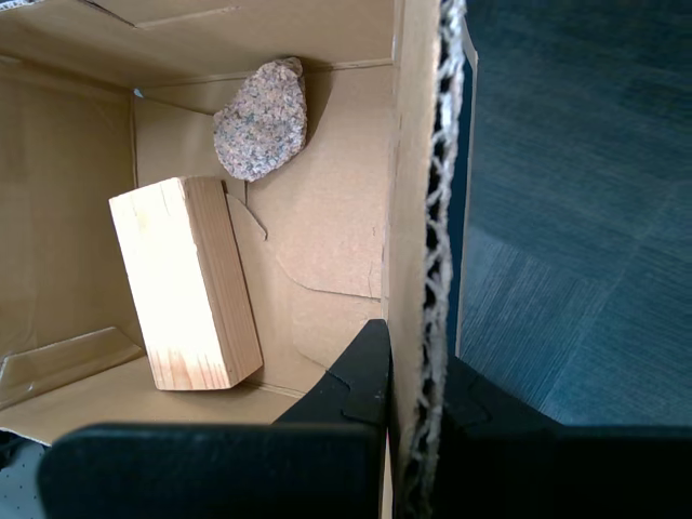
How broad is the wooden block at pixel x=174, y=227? 6.5 cm
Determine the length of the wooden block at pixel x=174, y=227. 12.0 cm
